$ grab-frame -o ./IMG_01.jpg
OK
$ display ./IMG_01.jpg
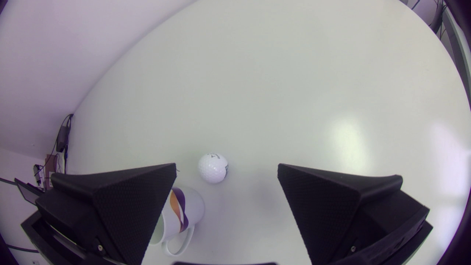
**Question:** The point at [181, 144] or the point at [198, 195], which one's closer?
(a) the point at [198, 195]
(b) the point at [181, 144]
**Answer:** (a) the point at [198, 195]

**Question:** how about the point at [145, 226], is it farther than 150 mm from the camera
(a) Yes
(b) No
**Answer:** (b) No

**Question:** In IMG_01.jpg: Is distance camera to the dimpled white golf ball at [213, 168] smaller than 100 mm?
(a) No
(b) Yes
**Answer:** (a) No

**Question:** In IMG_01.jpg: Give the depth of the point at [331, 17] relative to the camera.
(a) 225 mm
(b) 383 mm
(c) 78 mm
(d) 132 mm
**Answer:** (a) 225 mm

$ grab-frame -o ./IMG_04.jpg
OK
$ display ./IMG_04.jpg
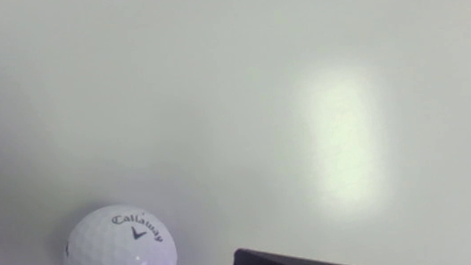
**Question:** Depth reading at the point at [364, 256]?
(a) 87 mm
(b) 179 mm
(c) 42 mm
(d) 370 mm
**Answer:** (b) 179 mm

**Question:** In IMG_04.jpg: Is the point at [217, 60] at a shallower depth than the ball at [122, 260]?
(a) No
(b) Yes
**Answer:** (a) No

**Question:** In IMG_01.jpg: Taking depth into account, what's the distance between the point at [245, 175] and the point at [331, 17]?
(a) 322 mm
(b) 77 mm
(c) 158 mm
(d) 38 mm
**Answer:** (a) 322 mm

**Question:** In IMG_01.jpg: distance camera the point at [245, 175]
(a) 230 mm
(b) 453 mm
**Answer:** (a) 230 mm

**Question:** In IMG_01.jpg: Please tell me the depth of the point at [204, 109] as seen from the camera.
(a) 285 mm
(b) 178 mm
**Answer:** (a) 285 mm

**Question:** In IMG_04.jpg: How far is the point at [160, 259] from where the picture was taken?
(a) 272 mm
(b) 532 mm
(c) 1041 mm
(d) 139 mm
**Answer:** (d) 139 mm

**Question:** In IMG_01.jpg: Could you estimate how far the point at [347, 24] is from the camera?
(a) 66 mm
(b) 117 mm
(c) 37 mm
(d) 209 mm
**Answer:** (d) 209 mm

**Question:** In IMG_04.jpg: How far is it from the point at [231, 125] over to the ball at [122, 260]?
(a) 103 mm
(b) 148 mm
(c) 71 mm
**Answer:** (c) 71 mm

